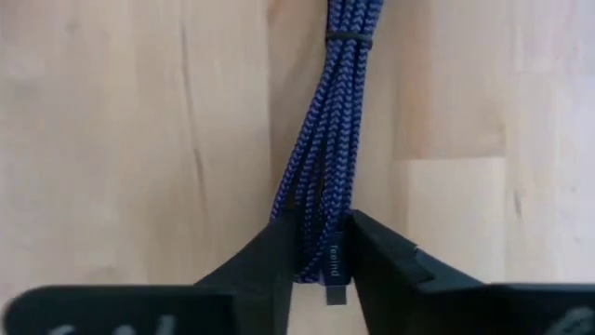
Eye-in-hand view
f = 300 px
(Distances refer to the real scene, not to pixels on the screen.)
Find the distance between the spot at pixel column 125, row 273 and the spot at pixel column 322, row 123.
Close to 0.081 meters.

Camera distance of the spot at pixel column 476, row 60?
I'd estimate 0.106 meters.

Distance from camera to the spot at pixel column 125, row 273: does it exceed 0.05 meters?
Yes

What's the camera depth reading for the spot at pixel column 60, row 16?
The depth is 0.093 meters.

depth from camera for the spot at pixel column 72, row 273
About 0.098 meters from the camera.

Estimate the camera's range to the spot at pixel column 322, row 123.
Close to 0.094 meters.

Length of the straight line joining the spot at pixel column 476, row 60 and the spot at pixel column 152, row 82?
I get 0.112 meters.

